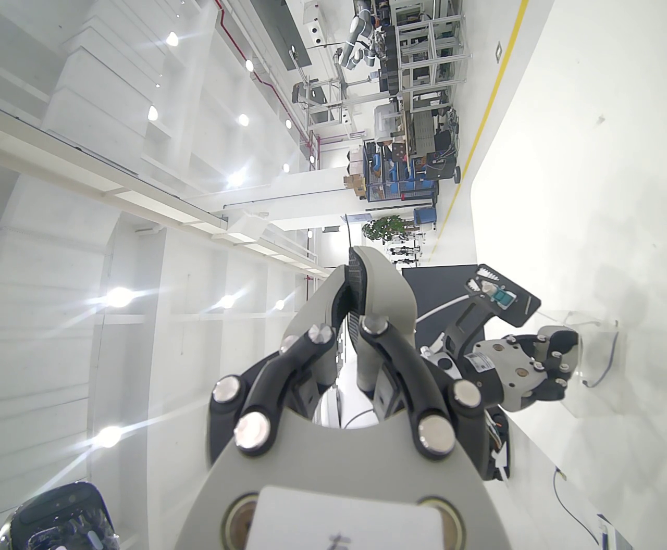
What's the camera depth reading for the surface at <88, 198> (meters)? Tell me briefly. 2.37 meters or so.
Depth to the plate at <599, 323>, please. [meters] Tell me briefly. Estimated at 0.26 meters.
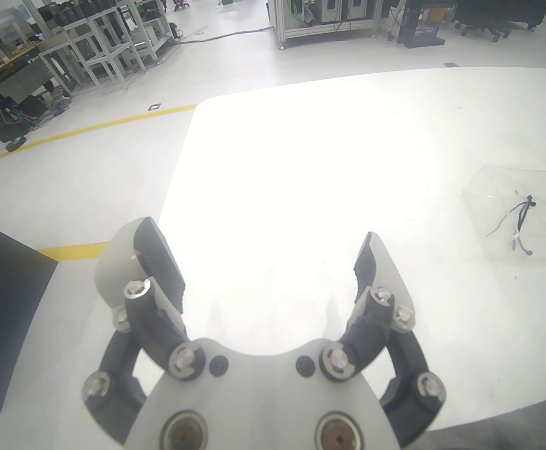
What's the camera depth reading for the surface at <75, 113> (meters)? Tell me briefly. 2.39 meters or so.
Depth to the surface at <447, 85>, please. [meters] Tell me briefly. Estimated at 0.39 meters.
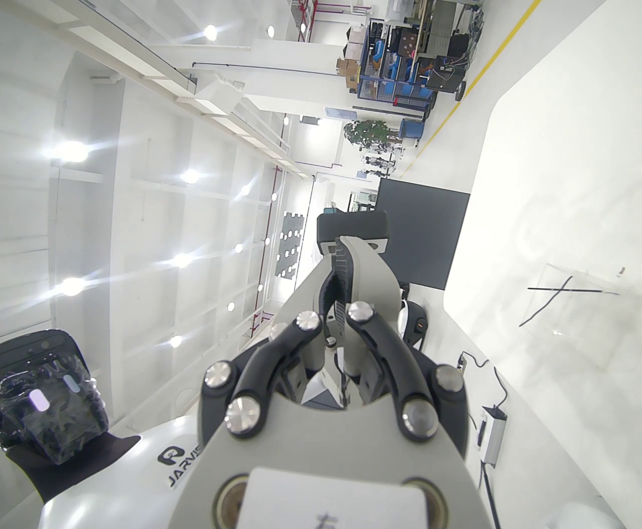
What's the camera depth reading for the surface at <530, 372> (meters)? Tell me briefly. 0.33 meters or so.
Depth to the surface at <583, 397>, please. [meters] Tell me briefly. Estimated at 0.25 meters.
